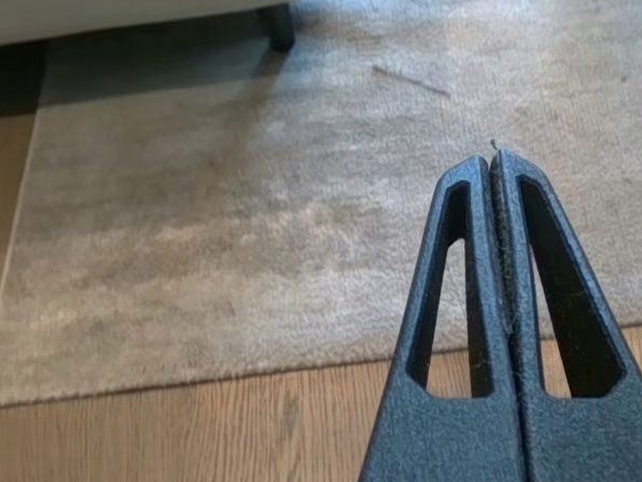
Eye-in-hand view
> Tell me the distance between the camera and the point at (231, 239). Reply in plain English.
The point at (231, 239) sits 85.0 centimeters from the camera.
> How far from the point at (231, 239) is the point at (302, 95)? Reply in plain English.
Measured in 3D, the distance from the point at (302, 95) to the point at (231, 239) is 21.8 centimeters.
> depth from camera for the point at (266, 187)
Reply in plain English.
As far as I can tell, the point at (266, 187) is 87.2 centimeters from the camera.
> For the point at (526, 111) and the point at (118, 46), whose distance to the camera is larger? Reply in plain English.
In this photo, of the point at (526, 111) and the point at (118, 46), the more distant one is the point at (118, 46).
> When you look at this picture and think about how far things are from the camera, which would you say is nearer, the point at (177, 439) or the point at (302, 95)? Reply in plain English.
Between the point at (177, 439) and the point at (302, 95), the one that comes first in depth is the point at (177, 439).
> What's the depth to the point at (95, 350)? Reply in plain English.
The distance from the camera to the point at (95, 350) comes out to 82.7 centimeters.
